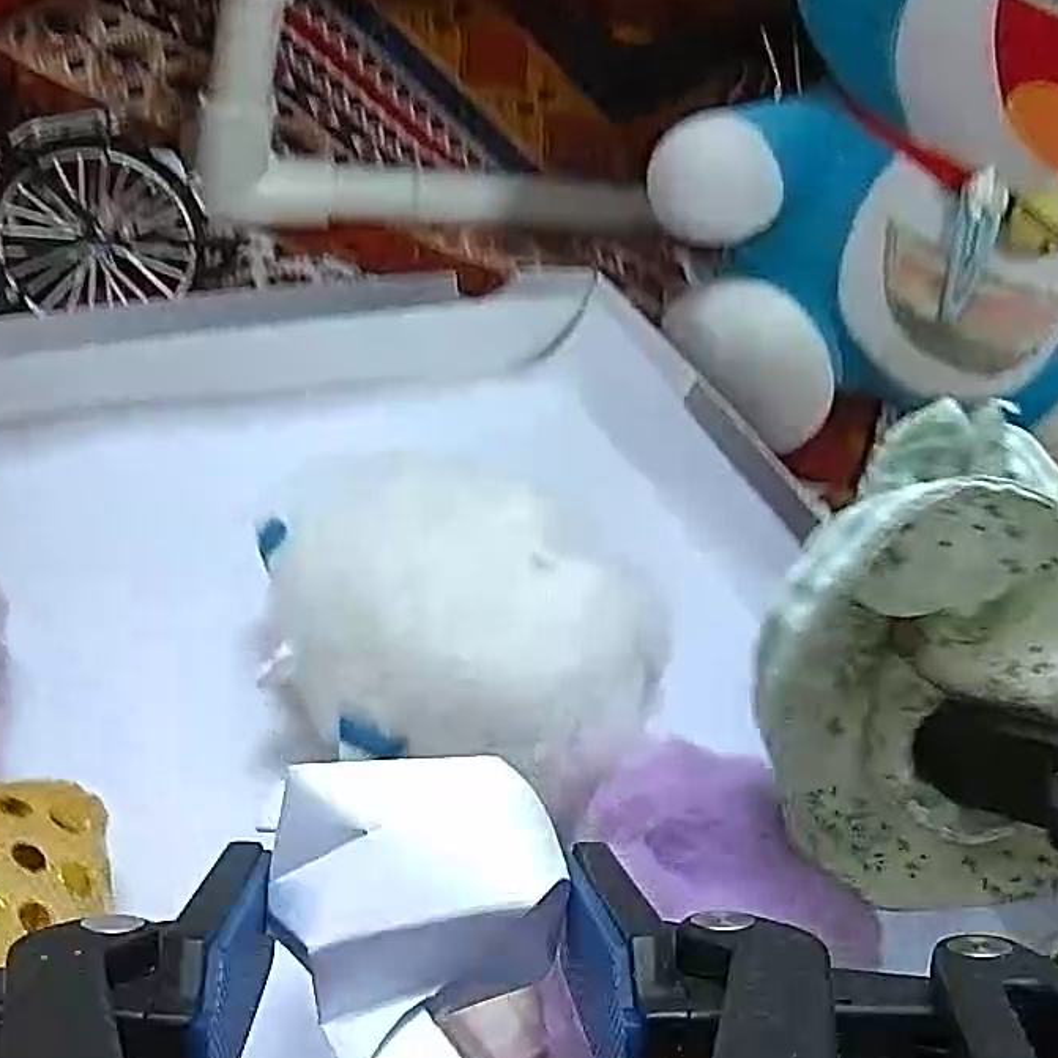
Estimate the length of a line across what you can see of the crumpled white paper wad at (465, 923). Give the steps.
Real size ≈ 3.3 cm
Endpoints: (311, 987), (569, 881)
Size in pixels = √((569 - 311)² + (987 - 881)²) = 279 px
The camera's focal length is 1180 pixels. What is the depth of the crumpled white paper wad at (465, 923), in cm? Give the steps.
Depth = focal length × real size / size in pixels = 1180 × 3.3 / 279 = 14.0 cm
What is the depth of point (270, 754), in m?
0.237
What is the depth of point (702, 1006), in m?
0.099
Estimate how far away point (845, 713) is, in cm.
18.3
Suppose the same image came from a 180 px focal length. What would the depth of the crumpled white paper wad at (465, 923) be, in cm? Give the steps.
Depth = focal length × real size / size in pixels = 180 × 3.3 / 279 = 2.1 cm
